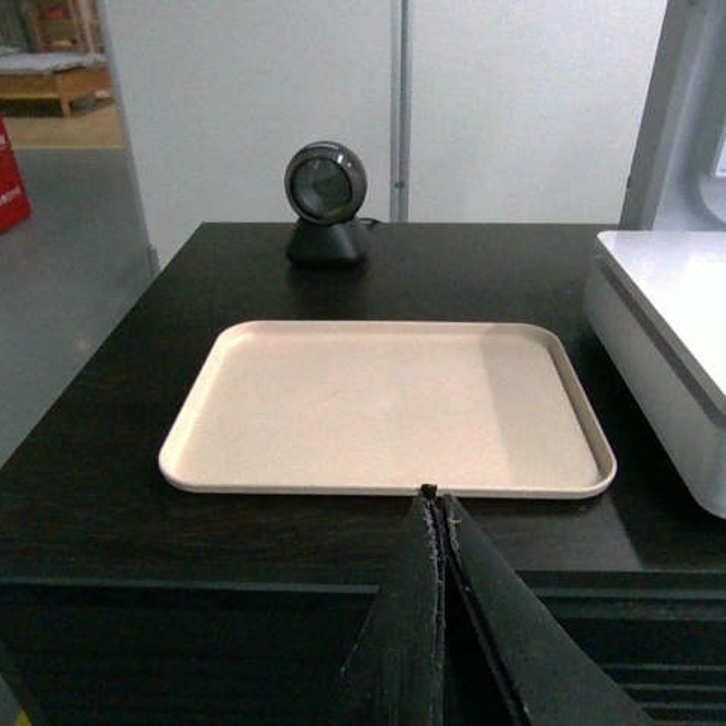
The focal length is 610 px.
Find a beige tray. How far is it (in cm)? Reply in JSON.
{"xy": [474, 409], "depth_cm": 46.6}
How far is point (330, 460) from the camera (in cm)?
42.0
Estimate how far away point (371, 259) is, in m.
0.723
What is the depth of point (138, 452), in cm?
42.9
